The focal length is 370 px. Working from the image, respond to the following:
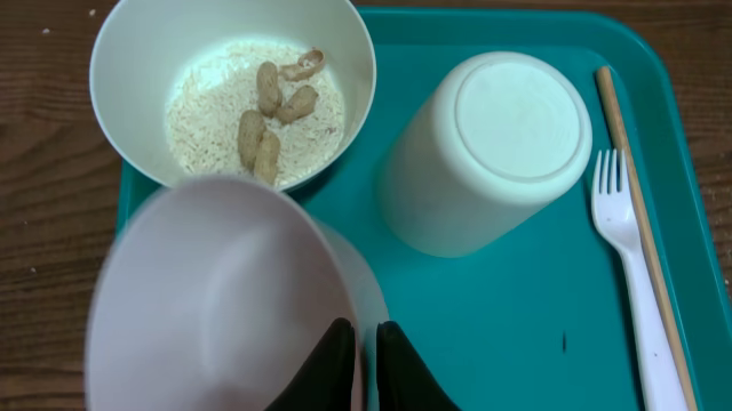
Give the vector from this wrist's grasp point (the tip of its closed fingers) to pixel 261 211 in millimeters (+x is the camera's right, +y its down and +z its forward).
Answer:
(-33, -32, 25)

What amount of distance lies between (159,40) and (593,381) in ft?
0.93

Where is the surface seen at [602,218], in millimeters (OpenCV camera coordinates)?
(132, 7, 208)

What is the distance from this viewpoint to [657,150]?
0.698ft

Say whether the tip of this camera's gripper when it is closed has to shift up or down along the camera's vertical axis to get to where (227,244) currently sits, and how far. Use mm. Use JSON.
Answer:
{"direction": "up", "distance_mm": 21}

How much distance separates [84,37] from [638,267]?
33.9 centimetres

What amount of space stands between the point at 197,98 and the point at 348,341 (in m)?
0.17

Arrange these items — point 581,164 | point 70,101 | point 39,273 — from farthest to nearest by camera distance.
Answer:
1. point 70,101
2. point 39,273
3. point 581,164

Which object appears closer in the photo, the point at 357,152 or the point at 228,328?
the point at 228,328

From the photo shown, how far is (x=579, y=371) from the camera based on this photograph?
191mm

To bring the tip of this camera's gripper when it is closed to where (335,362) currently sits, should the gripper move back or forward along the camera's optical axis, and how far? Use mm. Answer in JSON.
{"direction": "back", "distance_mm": 25}

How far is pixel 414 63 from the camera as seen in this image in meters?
0.23

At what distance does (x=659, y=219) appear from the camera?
20.9 cm

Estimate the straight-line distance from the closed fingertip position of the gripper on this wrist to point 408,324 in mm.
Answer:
99

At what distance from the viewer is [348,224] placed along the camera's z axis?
19.8 centimetres

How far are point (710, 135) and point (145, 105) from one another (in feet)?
1.09

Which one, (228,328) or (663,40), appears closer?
(228,328)

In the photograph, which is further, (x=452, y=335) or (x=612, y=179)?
(x=612, y=179)

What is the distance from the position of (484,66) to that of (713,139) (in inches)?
8.29

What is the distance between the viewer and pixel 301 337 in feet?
0.40

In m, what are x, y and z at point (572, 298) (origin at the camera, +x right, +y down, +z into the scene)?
(0.111, 0.050, 0.200)

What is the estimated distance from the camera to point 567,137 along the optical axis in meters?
0.12

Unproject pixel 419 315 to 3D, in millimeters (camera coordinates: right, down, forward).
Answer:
(26, 56, 190)

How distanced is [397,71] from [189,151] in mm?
126

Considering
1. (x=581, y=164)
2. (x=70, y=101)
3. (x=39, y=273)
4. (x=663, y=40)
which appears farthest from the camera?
(x=663, y=40)

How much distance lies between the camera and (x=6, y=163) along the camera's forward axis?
0.19 metres

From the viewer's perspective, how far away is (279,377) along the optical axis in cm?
12.1
